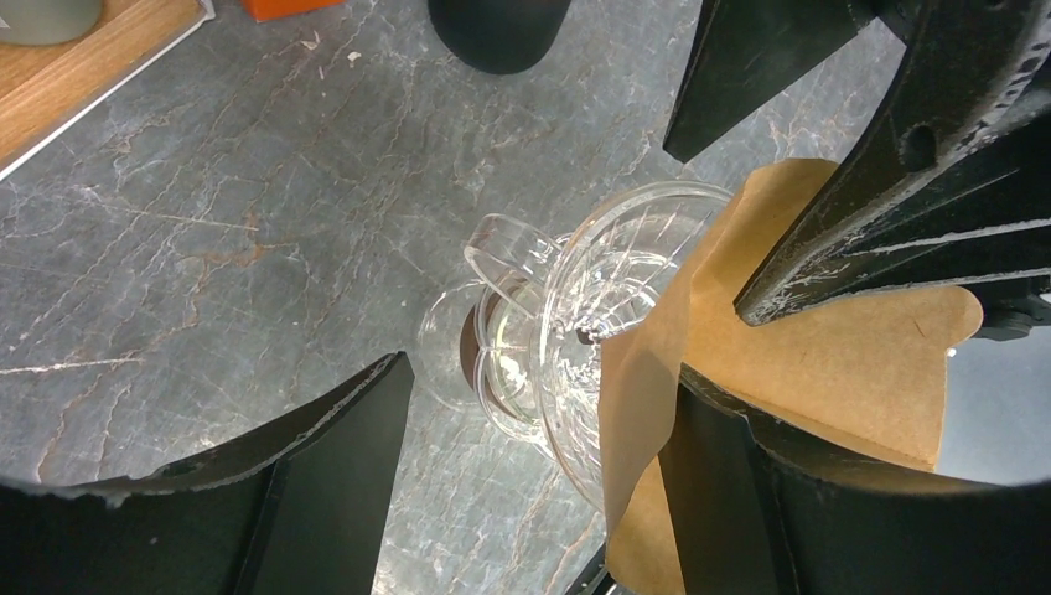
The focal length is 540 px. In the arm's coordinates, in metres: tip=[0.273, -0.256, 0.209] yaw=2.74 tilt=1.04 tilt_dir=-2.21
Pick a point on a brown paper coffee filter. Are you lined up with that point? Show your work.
Brown paper coffee filter: pixel (837, 366)
Spot straight below the gripper: (411, 361)
Error right in the image ≈ 0.091 m
Error up in the image ≈ 0.000 m
Image right, in the arm's axes = (cos(yaw), sin(yaw)) = (cos(2.74), sin(2.74)) = (-0.920, 0.391)
Image up, in the arm's axes = (-sin(yaw), cos(yaw)) = (-0.391, -0.920)
Move = error right × image right + error up × image up = 0.091 × (-0.920, 0.391) + 0.000 × (-0.391, -0.920) = (-0.084, 0.036) m
Target = tip + move = (0.273, -0.256) + (-0.084, 0.036) = (0.189, -0.220) m
Length of the move = √((-0.084)² + 0.036²) = 0.091 m
Lined up (within 0.02 m)? 0.091 ≥ 0.02, so no
